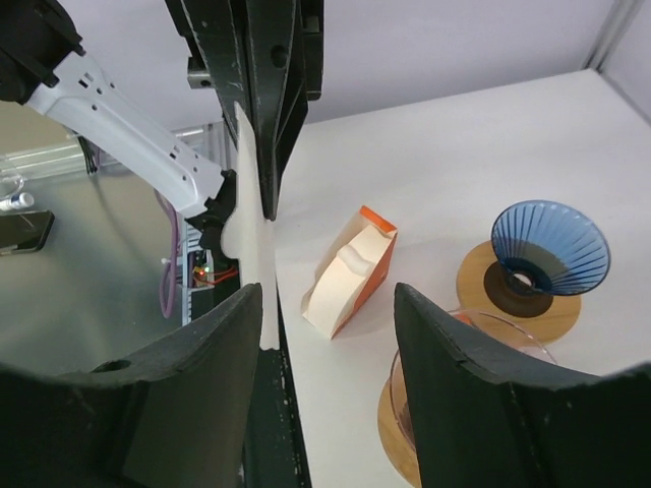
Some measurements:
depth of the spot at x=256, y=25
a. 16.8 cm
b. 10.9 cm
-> a.
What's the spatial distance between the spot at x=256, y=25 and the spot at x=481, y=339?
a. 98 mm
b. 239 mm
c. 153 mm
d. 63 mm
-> c.
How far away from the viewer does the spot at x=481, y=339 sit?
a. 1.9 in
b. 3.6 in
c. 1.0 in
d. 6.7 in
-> b.
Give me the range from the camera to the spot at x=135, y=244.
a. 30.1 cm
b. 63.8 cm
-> b.
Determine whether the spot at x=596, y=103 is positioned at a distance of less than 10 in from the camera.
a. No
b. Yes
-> a.
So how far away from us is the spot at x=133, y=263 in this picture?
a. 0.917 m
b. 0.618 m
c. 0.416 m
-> b.
